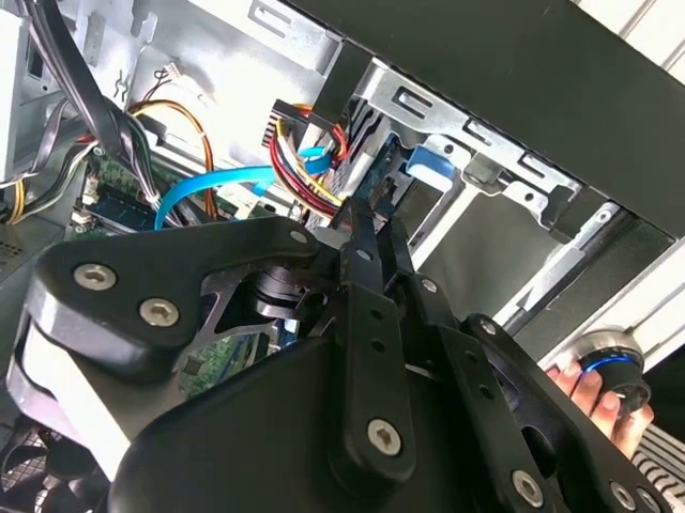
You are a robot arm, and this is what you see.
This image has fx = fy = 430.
the spot at pixel (218,37) depth - 27.4cm
the spot at pixel (447,104) depth from viewpoint - 12.8cm
extra camera distance the spot at pixel (674,286) compared to the spot at pixel (390,136) - 21.2cm
the spot at pixel (544,406) distance from lens - 9.8cm
range to the spot at pixel (292,122) - 16.2cm
